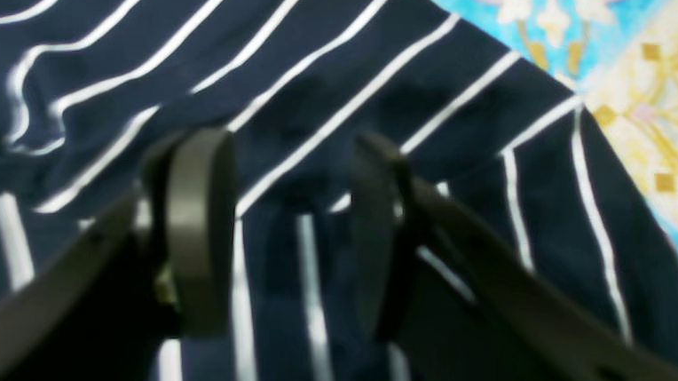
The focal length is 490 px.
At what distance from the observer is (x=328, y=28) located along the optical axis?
195 millimetres

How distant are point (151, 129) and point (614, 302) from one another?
0.18 meters

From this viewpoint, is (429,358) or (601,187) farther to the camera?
(601,187)

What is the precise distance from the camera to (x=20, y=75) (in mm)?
179

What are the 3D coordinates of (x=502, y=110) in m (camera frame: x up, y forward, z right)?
(0.030, 0.192, 0.061)

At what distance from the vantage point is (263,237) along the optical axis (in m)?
0.18

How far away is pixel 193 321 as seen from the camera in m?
0.09

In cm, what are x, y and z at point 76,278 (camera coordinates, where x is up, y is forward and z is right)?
(-1.3, 6.8, -3.9)

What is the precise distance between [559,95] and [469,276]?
14.1 cm

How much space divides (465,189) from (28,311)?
15.5 cm

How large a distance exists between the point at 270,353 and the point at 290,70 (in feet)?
0.35

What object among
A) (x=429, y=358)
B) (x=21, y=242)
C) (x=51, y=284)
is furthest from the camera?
(x=21, y=242)

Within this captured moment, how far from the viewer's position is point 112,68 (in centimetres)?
18.4

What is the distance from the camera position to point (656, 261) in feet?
0.61

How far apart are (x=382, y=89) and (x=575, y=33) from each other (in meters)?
0.08

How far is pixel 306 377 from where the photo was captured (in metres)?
0.17

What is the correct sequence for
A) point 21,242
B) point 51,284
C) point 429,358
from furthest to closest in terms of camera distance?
point 21,242 > point 429,358 > point 51,284

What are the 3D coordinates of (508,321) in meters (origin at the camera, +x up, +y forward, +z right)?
(-0.017, 0.066, 0.022)

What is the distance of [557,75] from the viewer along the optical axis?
7.99 inches

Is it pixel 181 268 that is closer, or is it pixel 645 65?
pixel 181 268

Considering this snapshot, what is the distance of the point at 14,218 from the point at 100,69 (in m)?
0.07

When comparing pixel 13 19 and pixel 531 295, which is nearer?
pixel 531 295

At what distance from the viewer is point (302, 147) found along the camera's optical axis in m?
0.18
